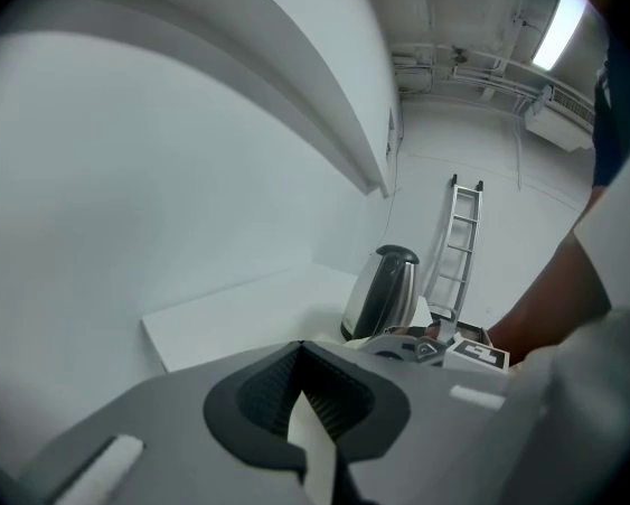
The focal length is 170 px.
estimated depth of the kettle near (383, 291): 282mm
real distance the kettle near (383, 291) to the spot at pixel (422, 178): 2283mm
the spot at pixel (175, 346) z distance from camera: 219mm
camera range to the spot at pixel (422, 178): 1897mm
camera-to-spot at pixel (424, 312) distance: 546mm
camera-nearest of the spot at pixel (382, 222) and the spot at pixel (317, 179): The spot at pixel (317, 179)
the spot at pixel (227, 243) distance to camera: 433mm
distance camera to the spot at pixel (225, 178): 374mm
